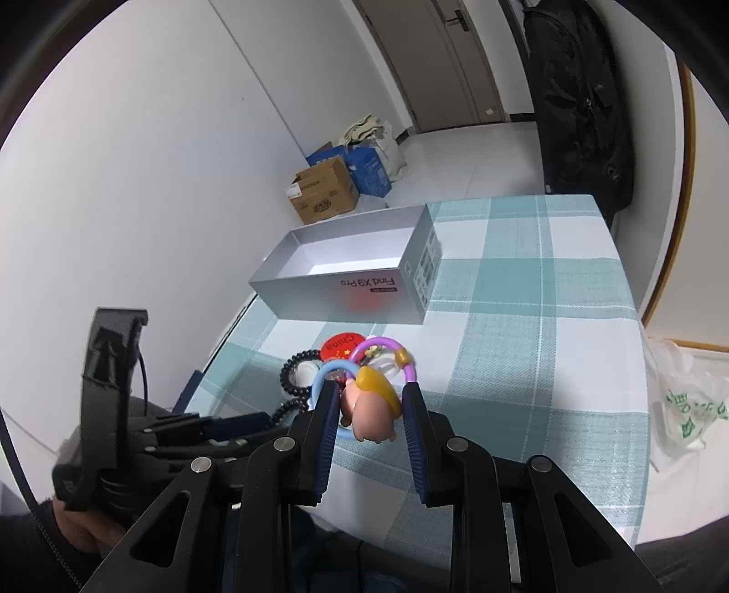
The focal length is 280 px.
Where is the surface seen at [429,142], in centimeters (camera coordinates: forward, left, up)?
(187.2, -45.3, 137.1)

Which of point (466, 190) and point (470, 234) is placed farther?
point (466, 190)

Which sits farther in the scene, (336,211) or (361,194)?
(361,194)

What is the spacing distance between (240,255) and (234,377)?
36.11 inches

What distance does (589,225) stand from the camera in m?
0.218

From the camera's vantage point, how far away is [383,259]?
315mm

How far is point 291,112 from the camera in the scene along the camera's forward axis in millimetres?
1123

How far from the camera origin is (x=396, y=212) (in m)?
0.263

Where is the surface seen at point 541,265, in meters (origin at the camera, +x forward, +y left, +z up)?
(0.218, -0.153, 0.047)

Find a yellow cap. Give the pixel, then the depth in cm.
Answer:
(379, 386), 10.8 cm

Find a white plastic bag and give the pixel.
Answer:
(684,402)

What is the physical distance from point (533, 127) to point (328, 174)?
1653 mm

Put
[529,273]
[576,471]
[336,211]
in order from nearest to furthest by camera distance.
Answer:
[576,471], [529,273], [336,211]

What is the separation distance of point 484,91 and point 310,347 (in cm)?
243.0

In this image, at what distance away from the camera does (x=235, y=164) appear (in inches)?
37.24

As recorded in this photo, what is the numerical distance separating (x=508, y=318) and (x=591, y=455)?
0.121m

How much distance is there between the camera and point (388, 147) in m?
1.381

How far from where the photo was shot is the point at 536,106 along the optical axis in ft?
1.126

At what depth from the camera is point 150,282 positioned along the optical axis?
74.0 centimetres
